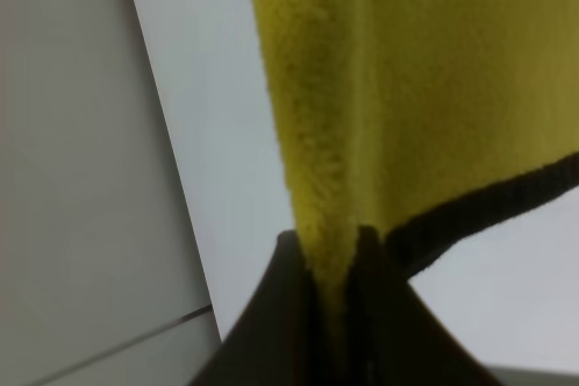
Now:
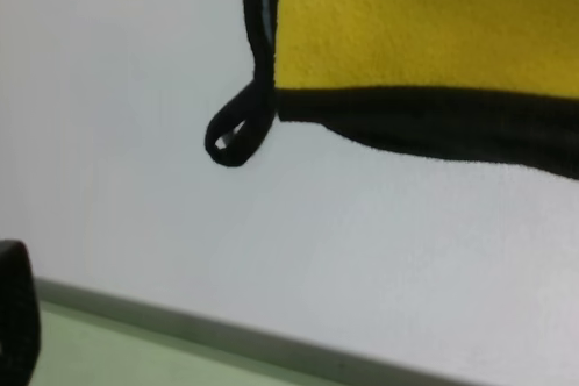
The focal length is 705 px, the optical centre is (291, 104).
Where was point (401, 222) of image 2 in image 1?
[502, 240]
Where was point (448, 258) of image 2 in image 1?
[538, 263]
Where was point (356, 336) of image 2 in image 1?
[484, 332]
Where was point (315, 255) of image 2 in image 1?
[446, 273]
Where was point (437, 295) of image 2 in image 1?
[536, 292]
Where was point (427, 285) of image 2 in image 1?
[527, 285]
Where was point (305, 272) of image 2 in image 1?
[440, 288]
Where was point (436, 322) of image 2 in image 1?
[539, 312]
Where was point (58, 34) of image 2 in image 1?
[244, 134]
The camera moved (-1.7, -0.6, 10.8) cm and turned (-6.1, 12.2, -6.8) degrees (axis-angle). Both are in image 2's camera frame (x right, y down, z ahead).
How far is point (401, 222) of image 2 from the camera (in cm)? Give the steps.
Same point in image 1: (502, 240)
Lens distortion: small
Without the rotation = (502, 240) rotated by (6.1, -12.2, 6.8) degrees = (332, 174)
Parallax in x = 332 - 401 = -69 px
Pixels from centre = 332 - 291 = 41 px
Depth = (focal length × move right - pixels from centre × move ahead) / parallax = (705 × (-1.7) - 41 × 10.8) / (-69) = (-1198.5 - 442.8) / (-69) = -1641.3 / (-69) = 23.8 cm
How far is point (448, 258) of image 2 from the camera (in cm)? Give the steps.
Same point in image 1: (538, 263)
Lens distortion: small
Without the rotation = (538, 263) rotated by (6.1, -12.2, 6.8) degrees = (362, 198)
Parallax in x = 362 - 448 = -86 px
Pixels from centre = 362 - 291 = 71 px
Depth = (focal length × move right - pixels from centre × move ahead) / parallax = (705 × (-1.7) - 71 × 10.8) / (-86) = (-1198.5 - 766.8) / (-86) = -1965.3 / (-86) = 22.9 cm
